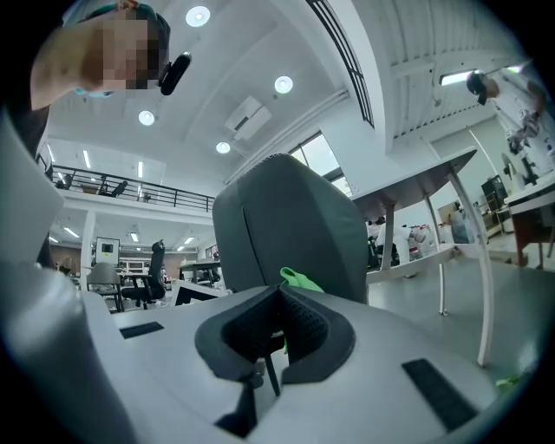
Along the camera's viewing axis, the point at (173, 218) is 148.4 inches out.
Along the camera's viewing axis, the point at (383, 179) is 104.3 inches out.
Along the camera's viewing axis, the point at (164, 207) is 140.6 inches out.
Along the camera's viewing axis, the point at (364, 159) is 117.1 inches out.
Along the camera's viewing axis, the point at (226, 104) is 148.0 inches out.
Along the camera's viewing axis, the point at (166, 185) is 172.3 inches out.
